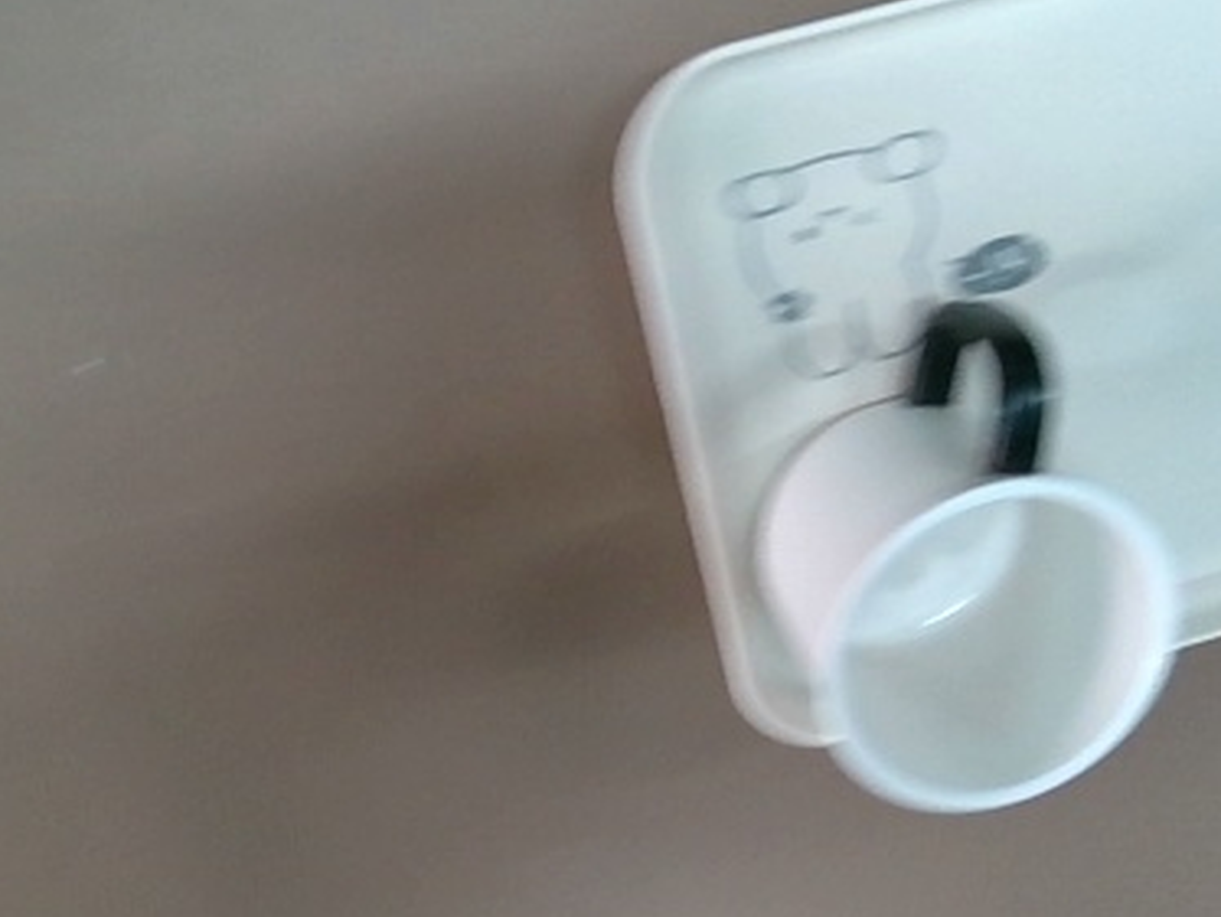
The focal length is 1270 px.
How much does the cup measure along its longest side in centimetres?
Answer:
11.8 centimetres.
Does the cup measure wider than 3 centimetres across?
Answer:
Yes.
I want the one farther from the camera, the smooth black handle or the cup.
Answer:
The cup.
How far is the cup at column 974, row 611 located from the smooth black handle at column 967, row 321 in centimetres?
Answer:
11.8 centimetres.
